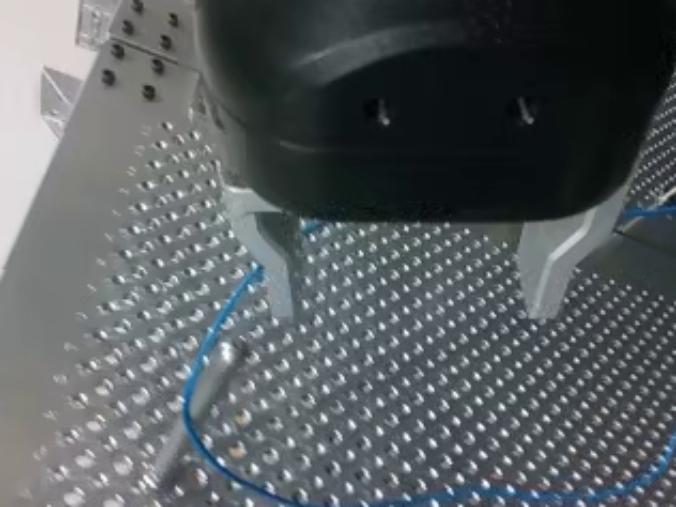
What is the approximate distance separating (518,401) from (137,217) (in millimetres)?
306

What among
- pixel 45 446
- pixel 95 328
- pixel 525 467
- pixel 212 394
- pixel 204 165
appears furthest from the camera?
pixel 204 165

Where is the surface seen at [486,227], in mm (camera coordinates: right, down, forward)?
(134, -23, 580)

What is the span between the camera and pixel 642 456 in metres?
0.504

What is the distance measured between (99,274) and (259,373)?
0.381ft

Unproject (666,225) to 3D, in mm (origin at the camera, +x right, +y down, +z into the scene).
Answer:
(359, -30, 701)

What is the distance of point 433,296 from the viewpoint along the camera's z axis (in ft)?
1.669

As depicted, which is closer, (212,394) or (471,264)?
(212,394)

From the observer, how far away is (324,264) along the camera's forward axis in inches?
19.06

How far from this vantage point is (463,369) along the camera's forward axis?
481mm

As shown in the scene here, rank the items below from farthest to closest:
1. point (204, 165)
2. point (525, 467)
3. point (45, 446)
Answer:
point (204, 165), point (525, 467), point (45, 446)

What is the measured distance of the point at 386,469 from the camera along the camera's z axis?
0.412m

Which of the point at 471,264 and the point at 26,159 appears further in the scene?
the point at 471,264

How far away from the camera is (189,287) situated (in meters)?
0.428

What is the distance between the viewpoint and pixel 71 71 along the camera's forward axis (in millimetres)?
531

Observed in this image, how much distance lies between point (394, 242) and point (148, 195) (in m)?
0.192

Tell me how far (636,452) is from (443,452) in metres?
0.179

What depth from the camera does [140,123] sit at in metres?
0.487

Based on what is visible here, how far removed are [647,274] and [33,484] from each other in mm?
562

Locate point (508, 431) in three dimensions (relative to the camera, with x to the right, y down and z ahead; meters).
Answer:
(0.124, 0.129, 0.466)

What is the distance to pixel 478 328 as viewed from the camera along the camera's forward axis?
50.9cm

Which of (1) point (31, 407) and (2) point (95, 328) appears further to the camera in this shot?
(2) point (95, 328)

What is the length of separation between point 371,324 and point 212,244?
0.126 m
